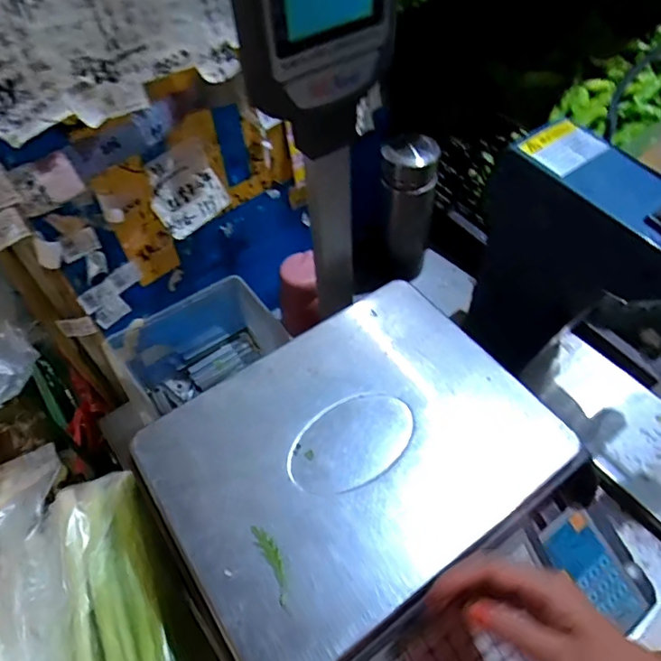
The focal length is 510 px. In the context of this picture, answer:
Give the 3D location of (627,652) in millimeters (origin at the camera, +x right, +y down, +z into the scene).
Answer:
(178, 193, 304)

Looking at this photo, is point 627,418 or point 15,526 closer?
point 15,526

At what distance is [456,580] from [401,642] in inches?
3.52

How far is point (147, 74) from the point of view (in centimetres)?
46.5

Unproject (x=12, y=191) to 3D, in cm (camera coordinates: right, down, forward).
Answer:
(-28.0, -12.2, 44.6)

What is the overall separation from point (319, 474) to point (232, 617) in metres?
0.13

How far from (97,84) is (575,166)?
44.6 centimetres

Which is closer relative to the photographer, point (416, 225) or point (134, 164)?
point (134, 164)

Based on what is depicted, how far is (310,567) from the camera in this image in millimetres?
402

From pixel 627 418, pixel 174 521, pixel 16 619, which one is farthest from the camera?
pixel 627 418

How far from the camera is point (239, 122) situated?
0.57 m

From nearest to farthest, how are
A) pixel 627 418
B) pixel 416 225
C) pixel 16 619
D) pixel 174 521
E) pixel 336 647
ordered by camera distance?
pixel 336 647 → pixel 174 521 → pixel 16 619 → pixel 627 418 → pixel 416 225

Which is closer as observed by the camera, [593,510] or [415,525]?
[415,525]

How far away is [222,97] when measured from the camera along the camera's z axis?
53.2cm

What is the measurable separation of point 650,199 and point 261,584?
467 mm

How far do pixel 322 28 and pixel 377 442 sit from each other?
0.34 metres

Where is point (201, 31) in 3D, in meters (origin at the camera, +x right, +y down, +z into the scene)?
(-0.120, -0.279, 0.471)

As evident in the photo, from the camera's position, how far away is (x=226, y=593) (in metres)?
0.39

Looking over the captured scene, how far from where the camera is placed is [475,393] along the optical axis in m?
0.49

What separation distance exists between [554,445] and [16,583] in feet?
1.75

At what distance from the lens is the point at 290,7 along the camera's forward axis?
1.113ft

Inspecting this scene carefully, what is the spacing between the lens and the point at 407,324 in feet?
1.80

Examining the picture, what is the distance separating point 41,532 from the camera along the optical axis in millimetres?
538
